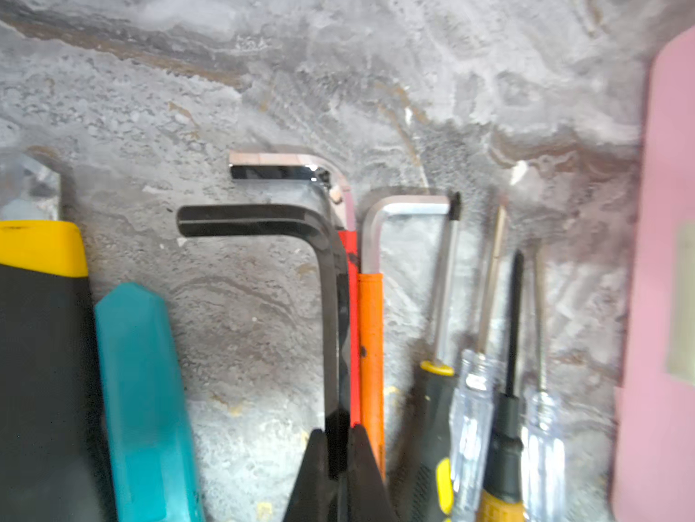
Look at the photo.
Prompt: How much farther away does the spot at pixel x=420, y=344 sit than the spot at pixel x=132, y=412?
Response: around 0.037 metres

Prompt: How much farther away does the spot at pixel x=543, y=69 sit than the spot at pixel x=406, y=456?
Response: around 0.025 metres

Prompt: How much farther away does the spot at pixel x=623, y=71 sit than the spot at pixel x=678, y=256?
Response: around 0.068 metres

